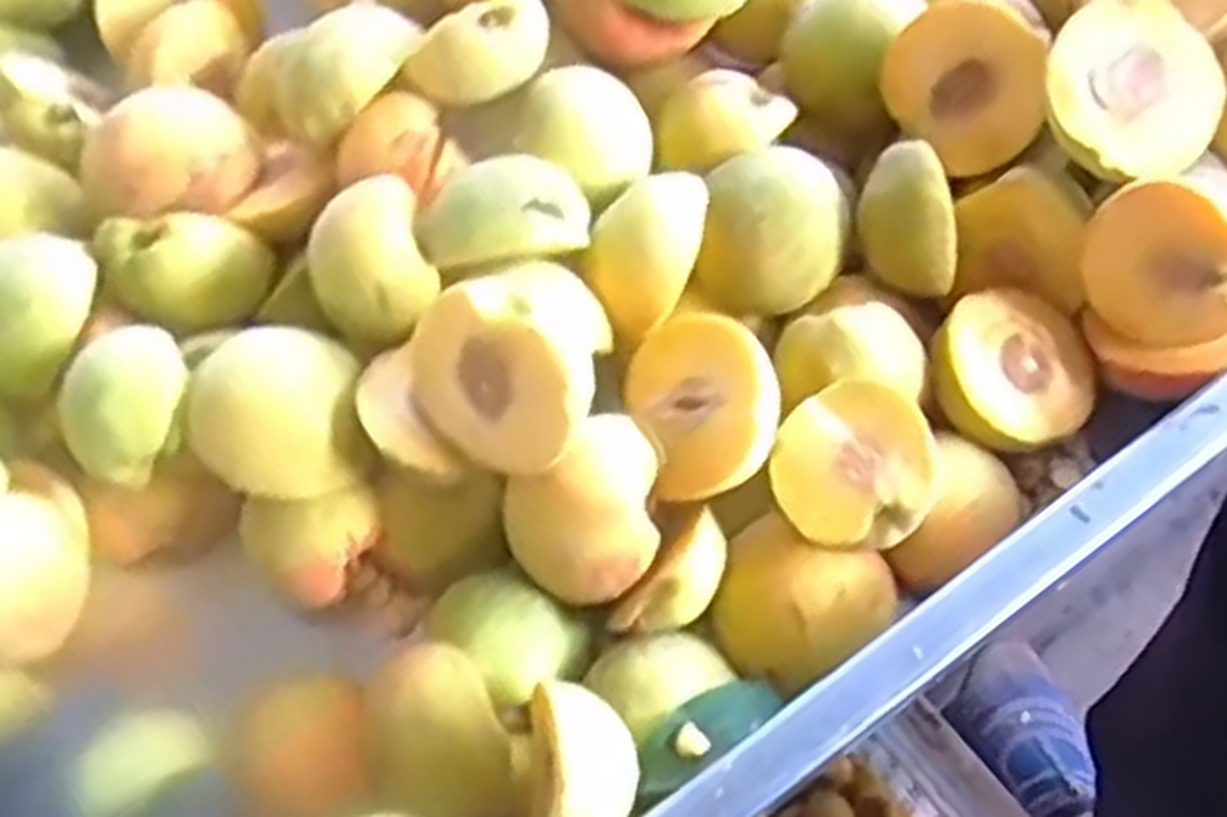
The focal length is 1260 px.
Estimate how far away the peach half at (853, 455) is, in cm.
44.4
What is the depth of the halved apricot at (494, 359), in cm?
41.6
